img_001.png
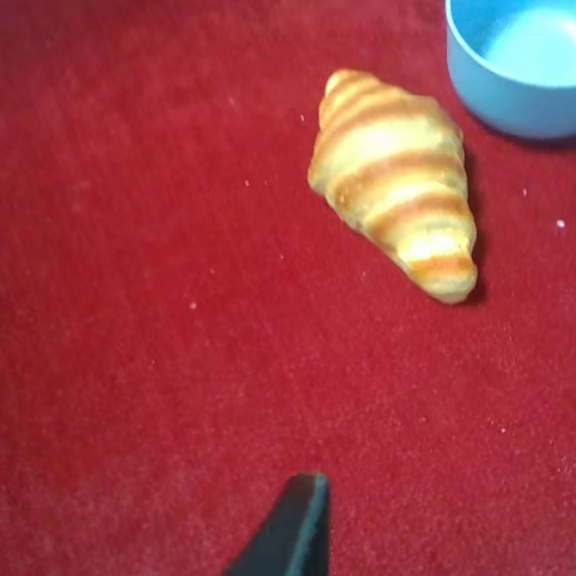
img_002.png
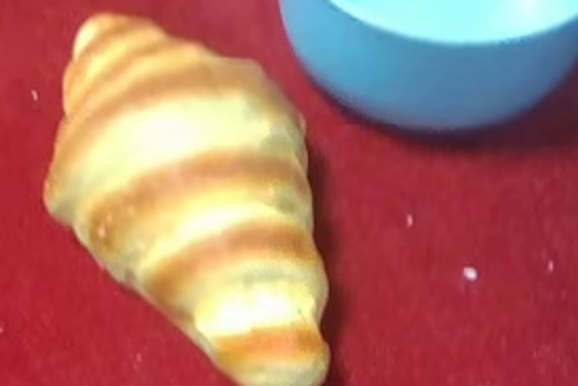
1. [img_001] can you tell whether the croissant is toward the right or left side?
Right.
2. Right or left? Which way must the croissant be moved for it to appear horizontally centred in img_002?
Right.
